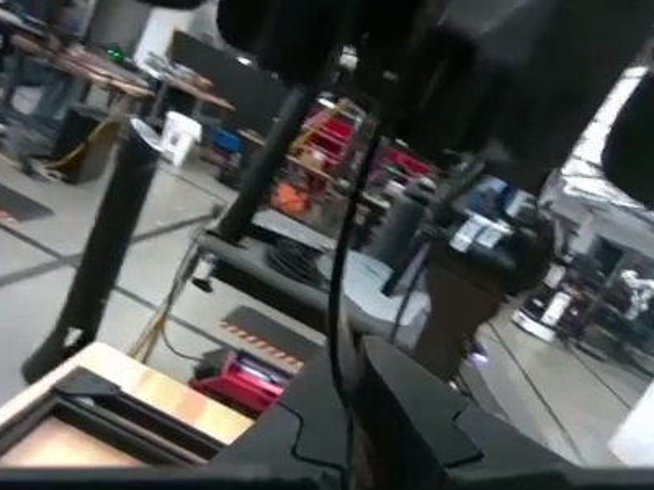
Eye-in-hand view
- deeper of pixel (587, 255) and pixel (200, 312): Pixel (587, 255).
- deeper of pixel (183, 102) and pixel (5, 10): Pixel (183, 102).
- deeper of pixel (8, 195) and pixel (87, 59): Pixel (87, 59).
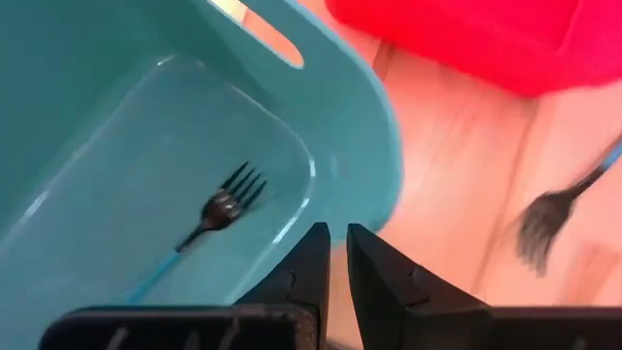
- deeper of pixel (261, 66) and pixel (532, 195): Pixel (532, 195).
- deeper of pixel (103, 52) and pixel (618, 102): Pixel (618, 102).
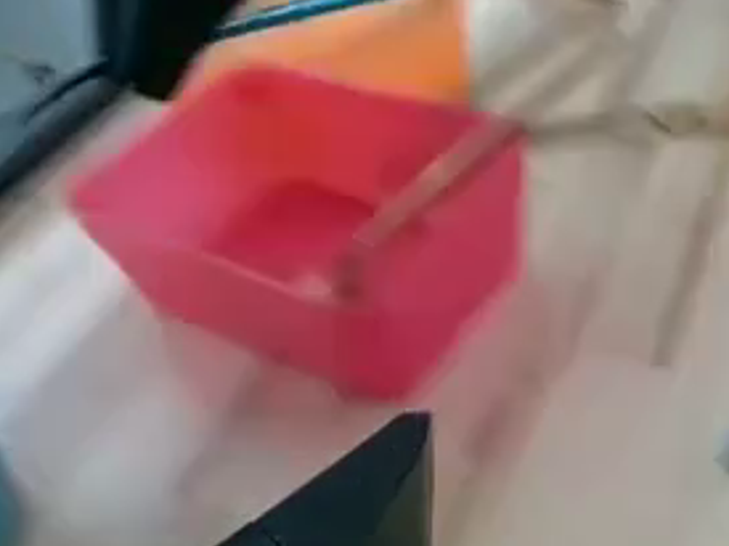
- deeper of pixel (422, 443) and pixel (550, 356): Pixel (550, 356).
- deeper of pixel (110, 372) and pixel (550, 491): Pixel (110, 372).
